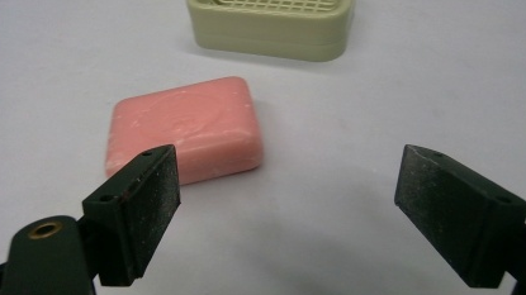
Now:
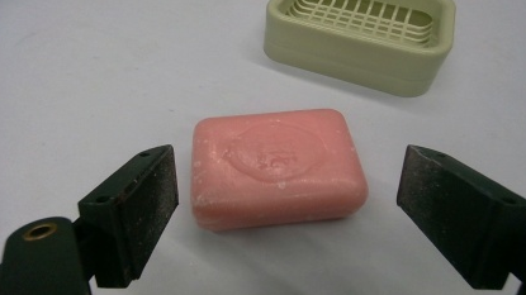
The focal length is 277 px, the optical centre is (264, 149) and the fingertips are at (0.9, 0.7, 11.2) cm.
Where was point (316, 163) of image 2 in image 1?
[211, 121]
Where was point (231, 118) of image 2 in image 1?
[144, 95]
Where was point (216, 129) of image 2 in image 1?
[129, 106]
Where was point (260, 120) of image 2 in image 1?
[168, 94]
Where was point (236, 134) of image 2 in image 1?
[146, 108]
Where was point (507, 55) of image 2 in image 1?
[420, 12]
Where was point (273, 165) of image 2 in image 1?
[174, 128]
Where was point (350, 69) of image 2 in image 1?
[267, 43]
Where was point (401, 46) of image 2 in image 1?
[307, 14]
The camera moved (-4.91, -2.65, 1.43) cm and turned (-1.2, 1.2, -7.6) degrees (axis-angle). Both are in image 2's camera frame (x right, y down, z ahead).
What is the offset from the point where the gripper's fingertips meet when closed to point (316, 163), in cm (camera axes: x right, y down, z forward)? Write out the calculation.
Match in image 1: (211, 121)
Lens distortion: small
Without the rotation = (211, 121) rotated by (1.2, -1.2, 7.6) degrees = (209, 108)
Parallax in x = 209 - 316 = -107 px
Pixels from centre = 209 - 264 = -55 px
Depth = (focal length * move right - pixels from centre * move ahead) / parallax = (277 * (-4.91) - (-55) * 1.43) / (-107) = (-1360.07 - (-78.65)) / (-107) = -1281.42 / (-107) = 12.0 cm
Right of the camera = (x - centre x) * depth / focal length = (316 - 264) * 12.0 / 277 = 2.3 cm
Down from the camera = (y - centre y) * depth / focal length = (163 - 149) * 12.0 / 277 = 0.6 cm
From the fingertips = (right, down, depth) - fingertips = (2.3, 0.6, 12.0) - (0.9, 0.7, 11.2) = (1.4, -0.1, 0.8) cm
Between the fingers? maybe
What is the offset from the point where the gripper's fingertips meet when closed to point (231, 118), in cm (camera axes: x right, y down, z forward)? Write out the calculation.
Match in image 1: (144, 95)
Lens distortion: small
Without the rotation = (144, 95) rotated by (1.2, -1.2, 7.6) degrees = (145, 72)
Parallax in x = 145 - 231 = -86 px
Pixels from centre = 145 - 264 = -119 px
Depth = (focal length * move right - pixels from centre * move ahead) / parallax = (277 * (-4.91) - (-119) * 1.43) / (-86) = (-1360.07 - (-170.17)) / (-86) = -1189.9 / (-86) = 13.8 cm
Right of the camera = (x - centre x) * depth / focal length = (231 - 264) * 13.8 / 277 = -1.6 cm
Down from the camera = (y - centre y) * depth / focal length = (118 - 149) * 13.8 / 277 = -1.5 cm
From the fingertips = (right, down, depth) - fingertips = (-1.6, -1.5, 13.8) - (0.9, 0.7, 11.2) = (-2.5, -2.2, 2.6) cm
Between the fingers? no
